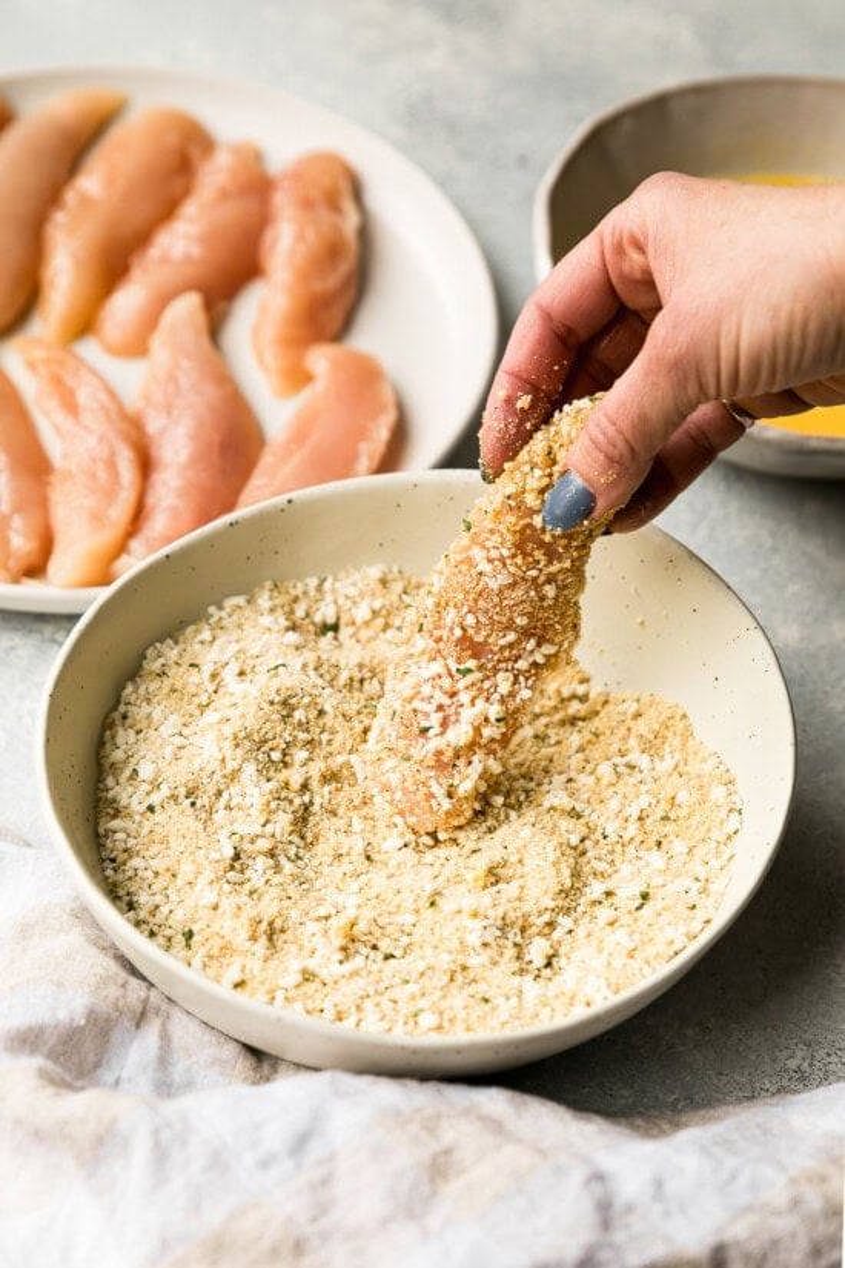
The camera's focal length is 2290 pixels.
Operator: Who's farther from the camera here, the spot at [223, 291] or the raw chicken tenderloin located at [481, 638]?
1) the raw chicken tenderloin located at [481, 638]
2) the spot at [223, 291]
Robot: 2) the spot at [223, 291]
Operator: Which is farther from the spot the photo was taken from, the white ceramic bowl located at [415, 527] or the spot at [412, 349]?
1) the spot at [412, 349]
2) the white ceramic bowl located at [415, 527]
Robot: 1) the spot at [412, 349]
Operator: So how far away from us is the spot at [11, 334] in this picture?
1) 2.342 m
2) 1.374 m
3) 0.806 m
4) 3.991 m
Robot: 3) 0.806 m
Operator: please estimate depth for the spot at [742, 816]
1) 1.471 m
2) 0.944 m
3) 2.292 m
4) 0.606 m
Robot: 4) 0.606 m
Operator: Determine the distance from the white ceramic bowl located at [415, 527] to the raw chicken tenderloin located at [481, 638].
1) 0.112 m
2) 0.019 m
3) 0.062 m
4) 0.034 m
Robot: 3) 0.062 m
